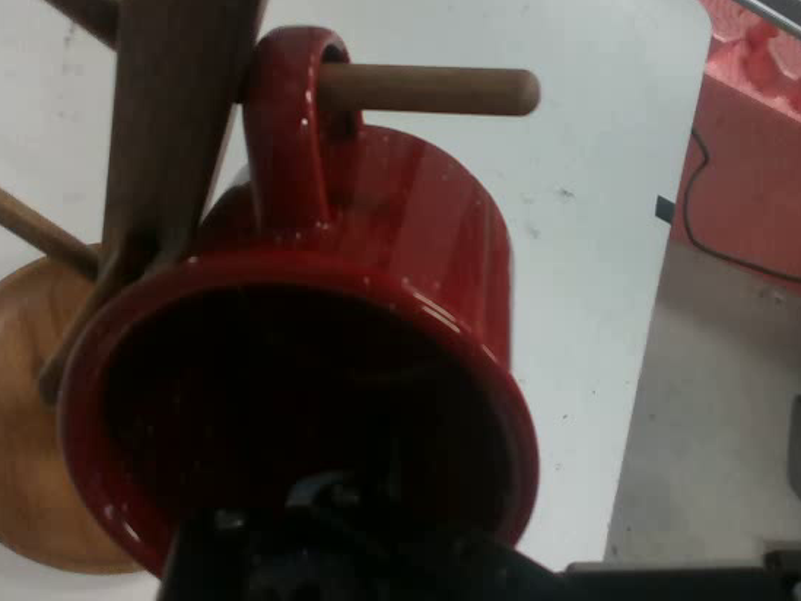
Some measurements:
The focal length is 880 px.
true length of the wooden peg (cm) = 4
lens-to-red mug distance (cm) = 16
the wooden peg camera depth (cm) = 17
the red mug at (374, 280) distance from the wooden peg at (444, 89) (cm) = 4
